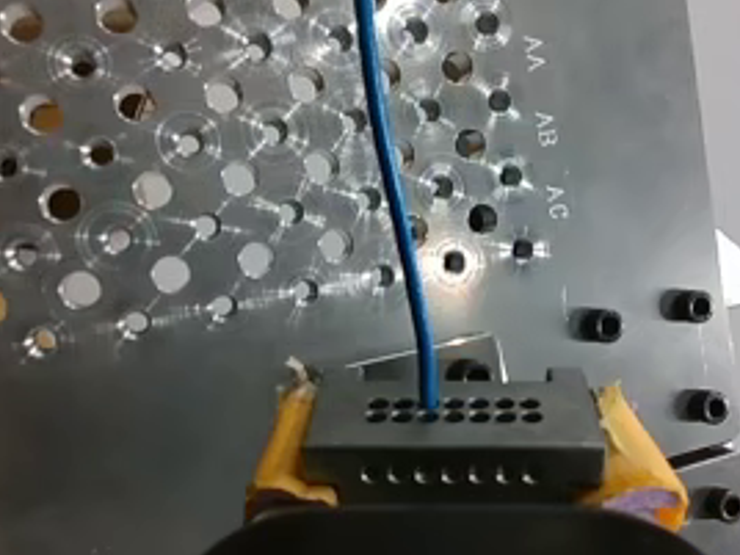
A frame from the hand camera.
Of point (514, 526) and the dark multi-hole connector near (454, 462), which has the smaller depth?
Point (514, 526).

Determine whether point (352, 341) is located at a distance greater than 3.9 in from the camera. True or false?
True.

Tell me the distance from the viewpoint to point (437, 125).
8.5 in.

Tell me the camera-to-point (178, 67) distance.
7.9 in.

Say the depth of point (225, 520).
8.1 in.

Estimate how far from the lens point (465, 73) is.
8.5 in.

